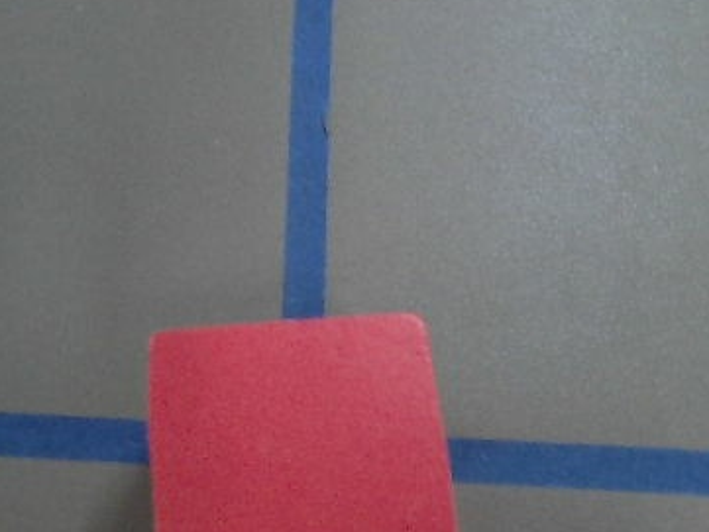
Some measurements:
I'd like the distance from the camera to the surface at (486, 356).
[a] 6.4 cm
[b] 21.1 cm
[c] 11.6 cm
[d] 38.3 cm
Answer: [b] 21.1 cm
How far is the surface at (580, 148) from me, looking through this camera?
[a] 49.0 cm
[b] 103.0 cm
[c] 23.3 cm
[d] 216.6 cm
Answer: [c] 23.3 cm
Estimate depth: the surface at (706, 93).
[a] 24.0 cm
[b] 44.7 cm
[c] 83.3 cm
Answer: [a] 24.0 cm
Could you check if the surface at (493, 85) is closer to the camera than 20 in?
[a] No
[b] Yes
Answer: [b] Yes
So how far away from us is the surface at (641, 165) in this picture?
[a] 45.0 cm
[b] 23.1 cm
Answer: [b] 23.1 cm
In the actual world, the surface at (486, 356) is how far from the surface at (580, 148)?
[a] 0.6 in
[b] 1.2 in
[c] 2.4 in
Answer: [c] 2.4 in
